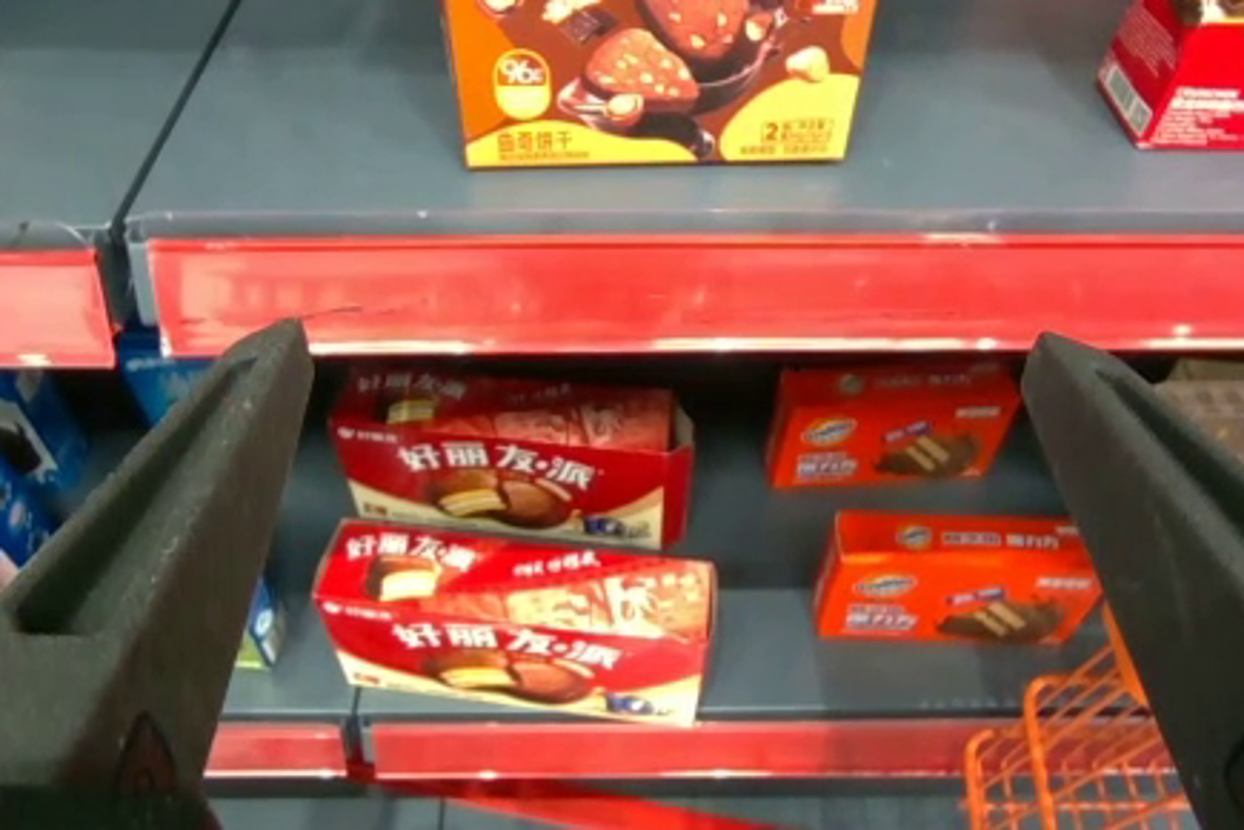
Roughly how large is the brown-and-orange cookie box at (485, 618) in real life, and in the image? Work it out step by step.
Actual size ≈ 21.9 cm
Edge pixels: (317, 597), (708, 646)
Apparent size = √((708 − 317)² + (646 − 597)²) = 394 px
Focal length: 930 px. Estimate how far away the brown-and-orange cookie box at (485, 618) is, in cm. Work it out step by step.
Depth = focal length × actual size / apparent size = 930 × 21.9 / 394 = 51.7 cm
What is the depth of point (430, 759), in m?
0.595
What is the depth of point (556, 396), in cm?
61.9
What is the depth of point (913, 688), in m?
0.603
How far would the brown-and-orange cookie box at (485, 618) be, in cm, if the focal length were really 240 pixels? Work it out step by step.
Depth = focal length × actual size / apparent size = 240 × 21.9 / 394 = 13.3 cm
